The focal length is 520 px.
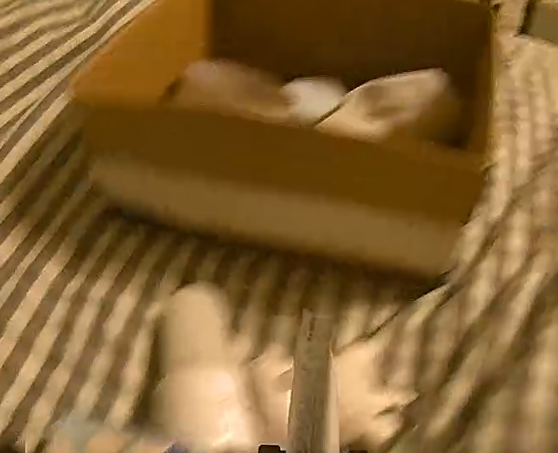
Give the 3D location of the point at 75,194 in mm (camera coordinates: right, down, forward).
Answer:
(-138, -26, 338)

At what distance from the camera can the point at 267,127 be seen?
237 millimetres

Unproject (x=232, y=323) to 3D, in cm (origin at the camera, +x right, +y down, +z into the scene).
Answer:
(-2.6, 5.3, 28.1)

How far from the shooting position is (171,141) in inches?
10.15

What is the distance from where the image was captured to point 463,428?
0.201 m

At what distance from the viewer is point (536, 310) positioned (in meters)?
0.245

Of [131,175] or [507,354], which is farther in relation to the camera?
[131,175]

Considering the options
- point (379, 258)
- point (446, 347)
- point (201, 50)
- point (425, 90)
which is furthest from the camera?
point (201, 50)

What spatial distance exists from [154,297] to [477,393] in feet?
0.589

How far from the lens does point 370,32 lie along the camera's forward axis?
0.376m

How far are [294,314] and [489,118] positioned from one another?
15.0 centimetres

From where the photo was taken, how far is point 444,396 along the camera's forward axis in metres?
0.220

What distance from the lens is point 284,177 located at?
0.256 metres

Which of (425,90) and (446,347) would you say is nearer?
(446,347)

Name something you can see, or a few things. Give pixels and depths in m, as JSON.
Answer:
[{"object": "box", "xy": [278, 158], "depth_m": 0.247}]

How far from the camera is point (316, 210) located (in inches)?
10.52

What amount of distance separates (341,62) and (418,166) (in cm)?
20.6

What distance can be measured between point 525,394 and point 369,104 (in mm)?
208
